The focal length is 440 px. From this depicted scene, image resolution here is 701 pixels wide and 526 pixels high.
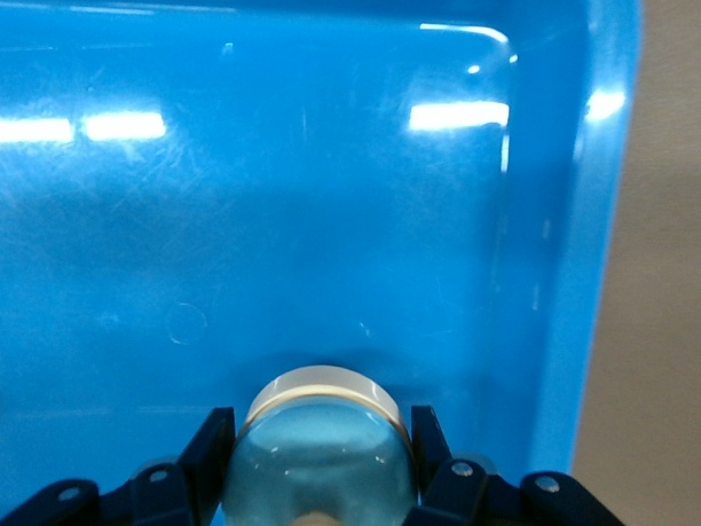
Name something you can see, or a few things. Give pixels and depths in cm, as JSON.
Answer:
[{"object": "pale-blue bell", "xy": [322, 469], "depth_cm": 12.0}]

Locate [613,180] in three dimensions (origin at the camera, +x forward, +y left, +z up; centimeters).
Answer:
(12.6, -7.5, 2.4)

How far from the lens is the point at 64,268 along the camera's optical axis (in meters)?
0.16

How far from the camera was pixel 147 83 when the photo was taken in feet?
0.48

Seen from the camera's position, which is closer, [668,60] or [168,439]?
[668,60]

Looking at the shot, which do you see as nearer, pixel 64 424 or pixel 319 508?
pixel 319 508

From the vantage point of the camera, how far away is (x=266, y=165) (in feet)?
0.50

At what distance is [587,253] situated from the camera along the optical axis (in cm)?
13.0

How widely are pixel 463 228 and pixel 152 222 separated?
0.11m

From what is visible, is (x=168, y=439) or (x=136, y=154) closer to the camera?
(x=136, y=154)

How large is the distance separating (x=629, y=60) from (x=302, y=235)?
4.34 inches

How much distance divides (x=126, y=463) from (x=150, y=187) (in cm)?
11.2

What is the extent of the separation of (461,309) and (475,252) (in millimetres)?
22

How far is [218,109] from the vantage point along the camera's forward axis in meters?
0.15

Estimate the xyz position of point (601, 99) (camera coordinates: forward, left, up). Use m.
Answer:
(0.121, -0.069, 0.045)

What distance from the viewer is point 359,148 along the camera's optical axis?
0.498 feet

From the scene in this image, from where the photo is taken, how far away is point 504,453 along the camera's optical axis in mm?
156

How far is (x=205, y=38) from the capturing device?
0.473 ft
